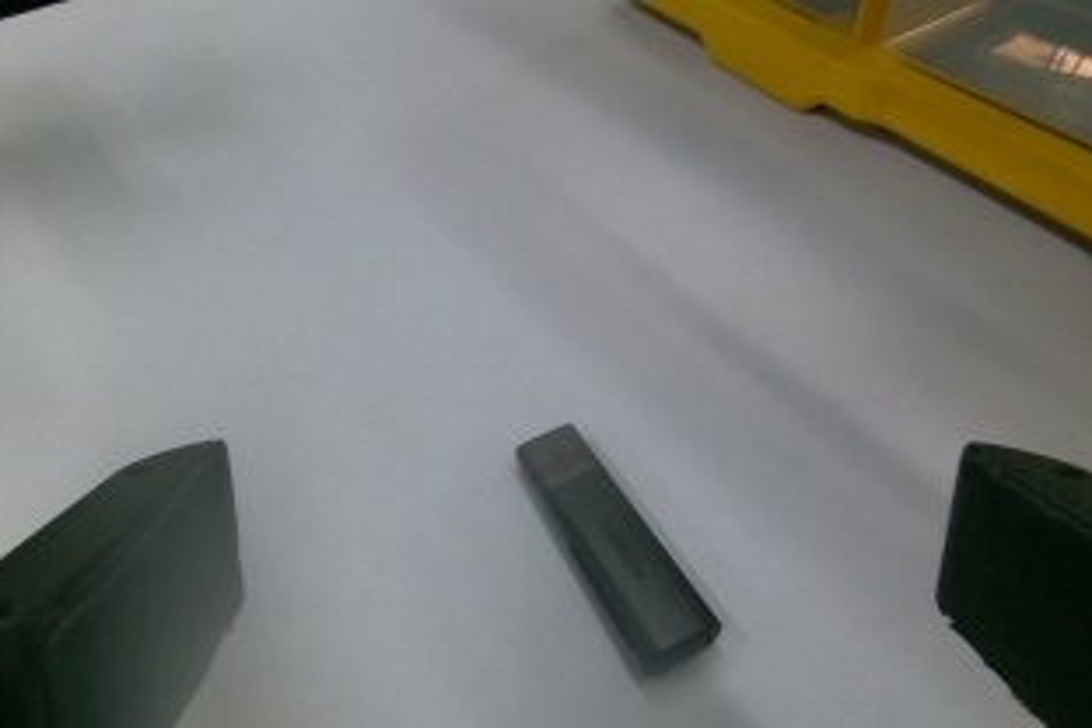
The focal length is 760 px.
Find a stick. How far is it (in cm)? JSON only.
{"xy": [617, 547], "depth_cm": 16.3}
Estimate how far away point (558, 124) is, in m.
0.283
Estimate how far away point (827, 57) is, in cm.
25.2
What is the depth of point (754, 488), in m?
0.178
